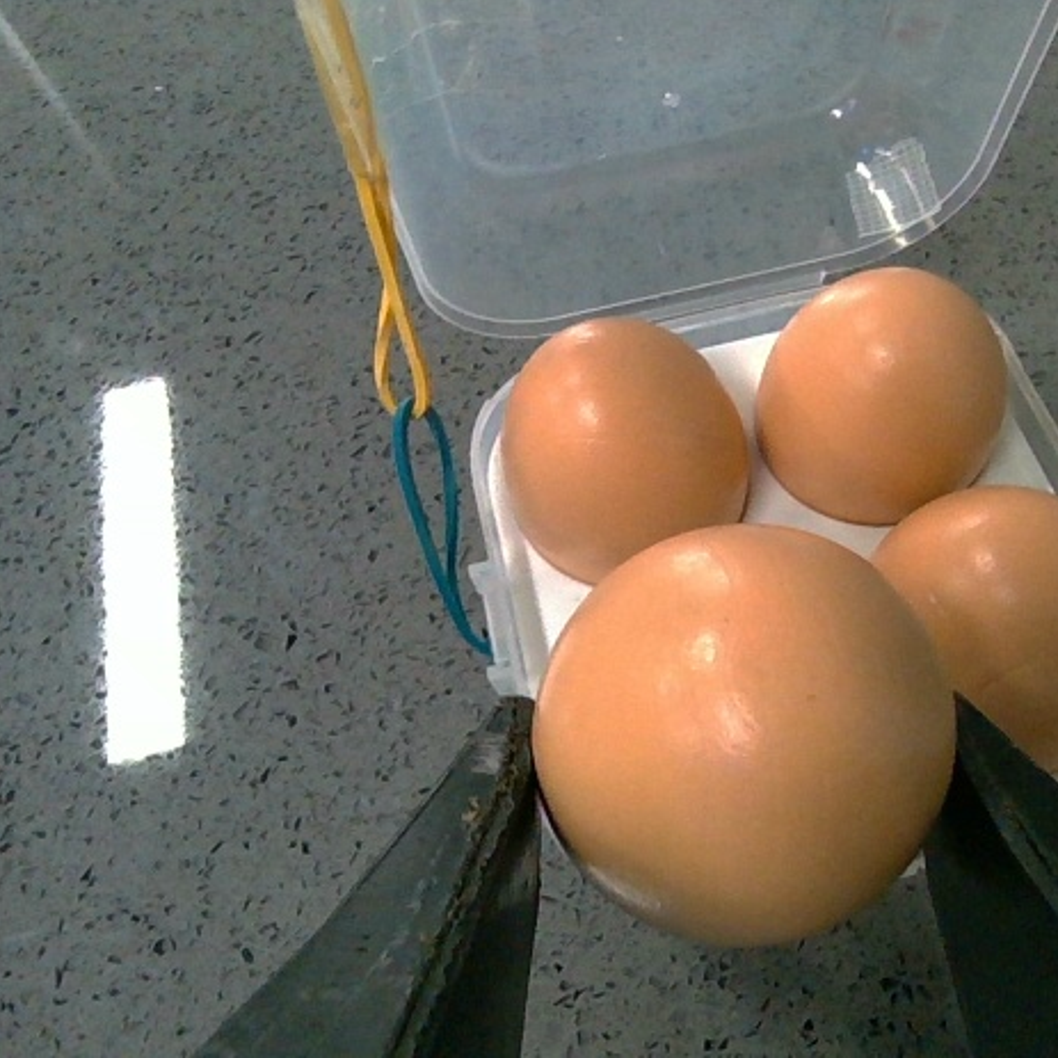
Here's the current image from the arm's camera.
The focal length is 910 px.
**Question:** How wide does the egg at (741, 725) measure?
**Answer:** 4 cm

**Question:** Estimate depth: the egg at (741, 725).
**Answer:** 8 cm

